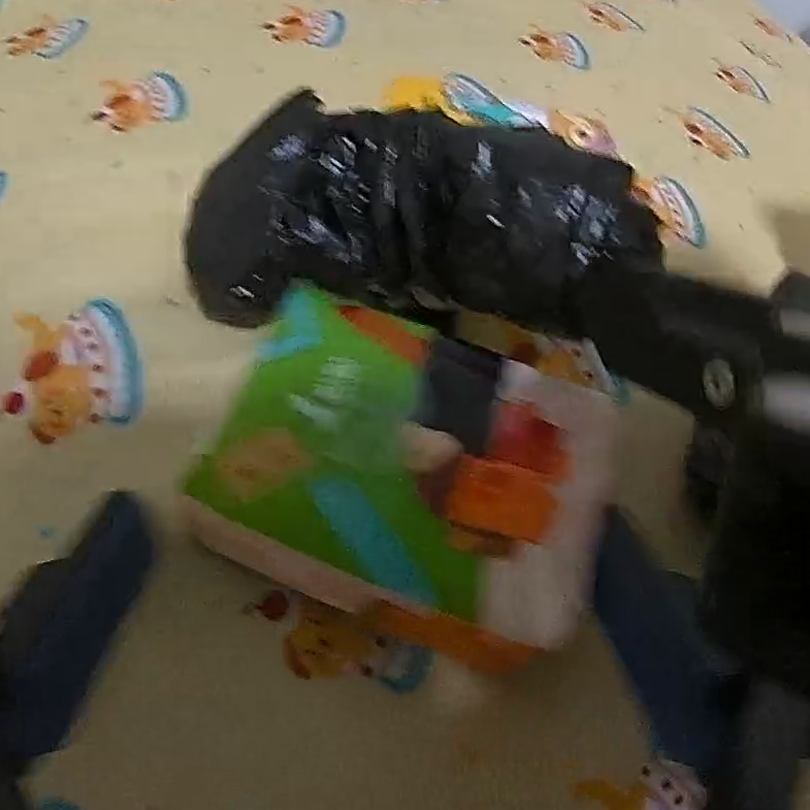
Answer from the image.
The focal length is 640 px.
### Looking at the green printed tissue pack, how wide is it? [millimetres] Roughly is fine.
64 millimeters

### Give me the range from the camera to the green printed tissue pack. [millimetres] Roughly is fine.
97 millimeters

